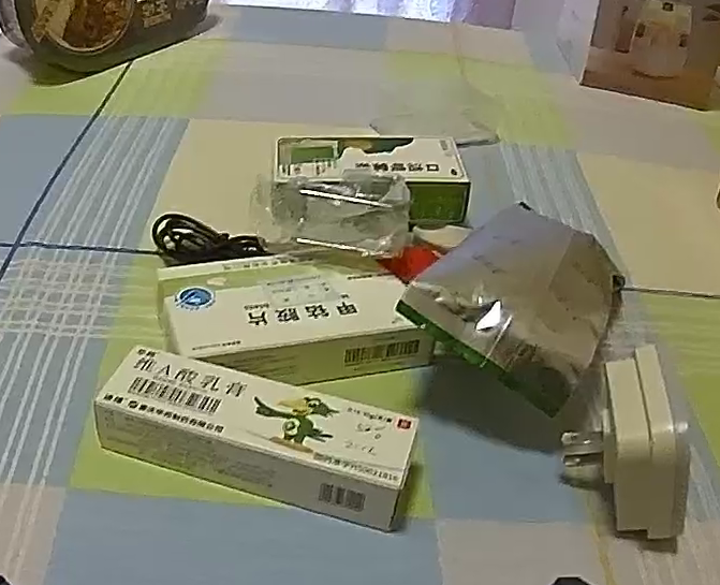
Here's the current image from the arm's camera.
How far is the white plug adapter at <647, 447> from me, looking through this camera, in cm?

28.1 centimeters

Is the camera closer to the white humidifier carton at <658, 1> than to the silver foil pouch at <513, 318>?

No

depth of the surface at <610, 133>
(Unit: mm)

641 millimeters

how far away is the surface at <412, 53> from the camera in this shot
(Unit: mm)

726 millimeters

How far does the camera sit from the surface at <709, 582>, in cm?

29.6 centimeters

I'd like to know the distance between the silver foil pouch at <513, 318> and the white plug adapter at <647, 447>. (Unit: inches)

3.2 inches

